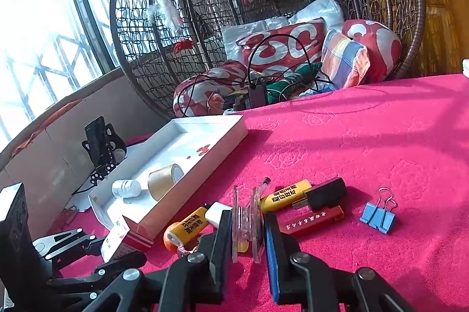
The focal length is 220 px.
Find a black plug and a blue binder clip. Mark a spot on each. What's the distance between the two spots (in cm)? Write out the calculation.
Black plug: pixel (324, 195), depth ≈ 20.5 cm
Blue binder clip: pixel (377, 216), depth ≈ 17.0 cm
Offset in the image plane ≈ 4.8 cm
Depth offset = 20.5 - 17.0 = 3.5 cm
Straight-line distance = √(offset in the image plane² + depth offset²) = √(4.8² + 3.5²) = 5.9 cm
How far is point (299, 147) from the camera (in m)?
0.321
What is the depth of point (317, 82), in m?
0.589
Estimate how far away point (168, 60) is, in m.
0.765
